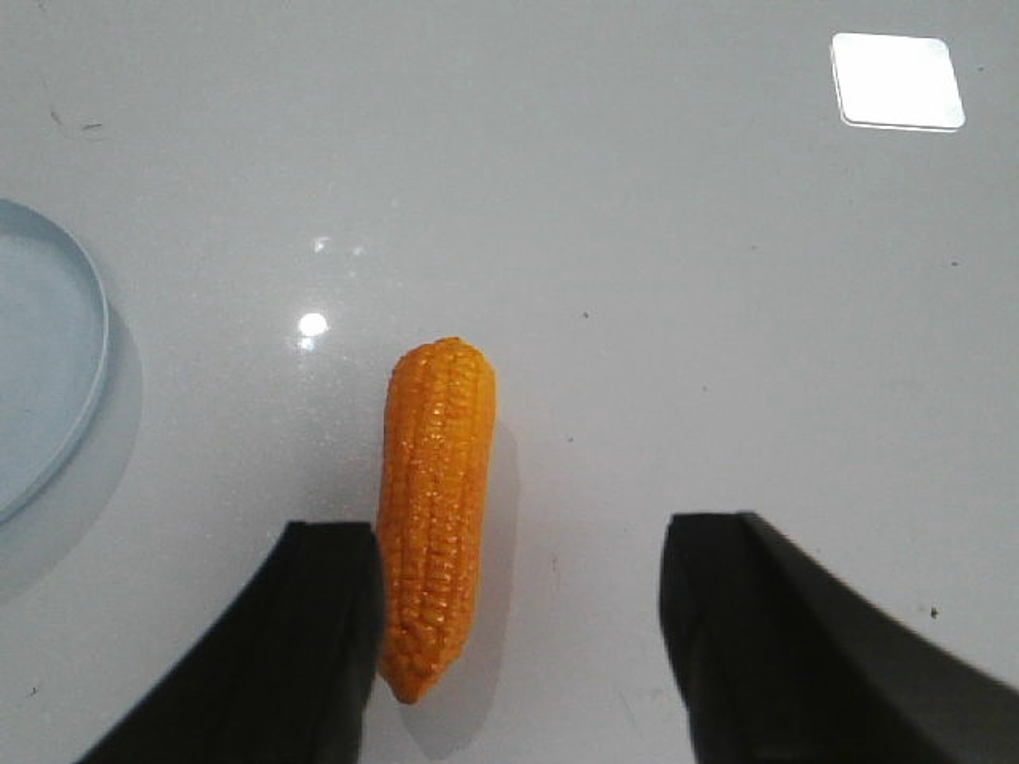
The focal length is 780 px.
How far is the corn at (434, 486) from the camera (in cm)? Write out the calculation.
Physical size ≈ 13.3 cm
Edges: (417, 698), (446, 340)
Size in pixels = √((446 - 417)² + (698 - 340)²) = 359 px
Distance = focal length × physical size / size in pixels = 780 × 13.3 / 359 = 28.9 cm
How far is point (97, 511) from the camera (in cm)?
32.4
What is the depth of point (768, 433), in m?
0.347
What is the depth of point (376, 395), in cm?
35.2
